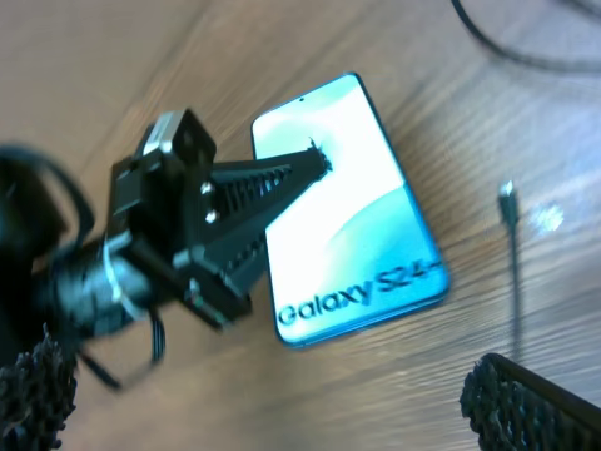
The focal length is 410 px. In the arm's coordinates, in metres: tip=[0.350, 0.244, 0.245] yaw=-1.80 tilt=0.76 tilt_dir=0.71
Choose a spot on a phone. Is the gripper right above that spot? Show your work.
Phone: at (359, 273)
Going straight down, the gripper lands at: (407, 310)
Error right in the image: about -0.021 m
Error up in the image: about 0.012 m
Image right, in the arm's axes = (cos(yaw), sin(yaw)) = (cos(-1.80), sin(-1.80)) = (-0.227, -0.974)
Image up, in the arm's axes = (-sin(yaw), cos(yaw)) = (0.974, -0.227)
Move = error right * image right + error up * image up = -0.021 * (-0.227, -0.974) + 0.012 * (0.974, -0.227) = (0.016, 0.018) m
Target = tip + move = (0.350, 0.244) + (0.016, 0.018) = (0.366, 0.262) m
Length of the move = sqrt(0.016^2 + 0.018^2) = 0.024 m
Lined up (within 0.02 m)? 0.024 >= 0.02, so no
